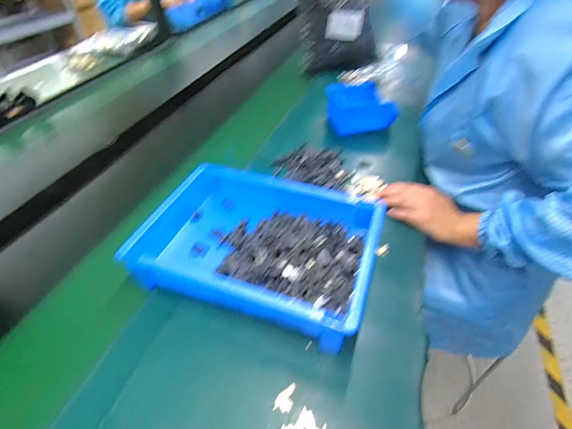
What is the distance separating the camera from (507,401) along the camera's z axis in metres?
0.99

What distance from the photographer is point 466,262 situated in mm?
595

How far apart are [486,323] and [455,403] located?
1.698ft

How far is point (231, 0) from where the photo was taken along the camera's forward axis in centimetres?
214.6

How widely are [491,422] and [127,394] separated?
1060 millimetres

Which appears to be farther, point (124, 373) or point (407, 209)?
point (407, 209)

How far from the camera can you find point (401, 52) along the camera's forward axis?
863mm

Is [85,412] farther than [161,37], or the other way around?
[161,37]

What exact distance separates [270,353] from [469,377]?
98.4 cm

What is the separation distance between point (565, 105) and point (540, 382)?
3.355 feet

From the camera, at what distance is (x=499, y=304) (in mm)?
595

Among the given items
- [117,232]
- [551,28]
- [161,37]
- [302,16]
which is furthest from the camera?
[161,37]

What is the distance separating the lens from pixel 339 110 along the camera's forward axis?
76.4 cm

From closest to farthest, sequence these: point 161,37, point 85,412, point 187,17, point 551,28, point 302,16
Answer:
point 85,412 → point 551,28 → point 302,16 → point 161,37 → point 187,17

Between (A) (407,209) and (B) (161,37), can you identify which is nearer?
(A) (407,209)

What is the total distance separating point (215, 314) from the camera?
402 mm

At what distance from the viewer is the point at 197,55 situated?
2.04 meters

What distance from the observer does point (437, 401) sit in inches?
38.10

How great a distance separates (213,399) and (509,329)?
0.59m

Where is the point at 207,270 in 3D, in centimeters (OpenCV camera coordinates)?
(-10.6, 7.6, 44.6)

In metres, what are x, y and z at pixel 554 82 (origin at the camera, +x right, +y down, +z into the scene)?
(0.316, -0.155, 0.385)

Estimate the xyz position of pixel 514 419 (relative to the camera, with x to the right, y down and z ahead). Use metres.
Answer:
(0.667, 0.597, 0.956)

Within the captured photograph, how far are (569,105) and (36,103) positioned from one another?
112.5 cm
